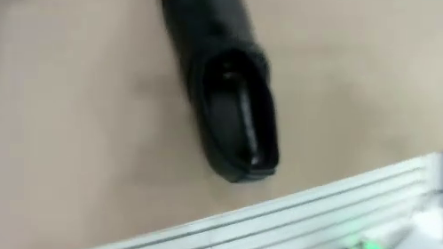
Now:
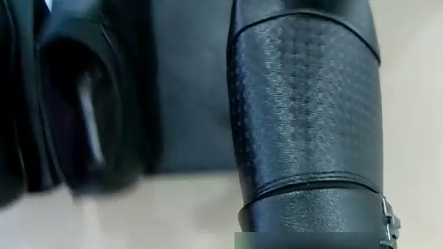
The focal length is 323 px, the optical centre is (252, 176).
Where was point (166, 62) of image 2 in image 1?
out of view
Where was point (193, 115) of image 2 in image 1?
out of view
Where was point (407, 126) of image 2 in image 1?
out of view
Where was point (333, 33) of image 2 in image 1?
out of view
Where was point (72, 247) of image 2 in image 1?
out of view
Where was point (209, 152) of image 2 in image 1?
out of view
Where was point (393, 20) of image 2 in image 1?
out of view
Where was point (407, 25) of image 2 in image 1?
out of view
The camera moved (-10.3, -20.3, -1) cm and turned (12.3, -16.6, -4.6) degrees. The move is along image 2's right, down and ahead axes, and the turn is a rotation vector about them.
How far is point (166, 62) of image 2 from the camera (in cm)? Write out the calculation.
Match in image 1: out of view, so can't triangulate
Estimated depth ~ 26.1 cm
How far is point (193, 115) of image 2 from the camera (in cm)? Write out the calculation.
Match in image 1: out of view, so can't triangulate
Estimated depth ~ 27.4 cm
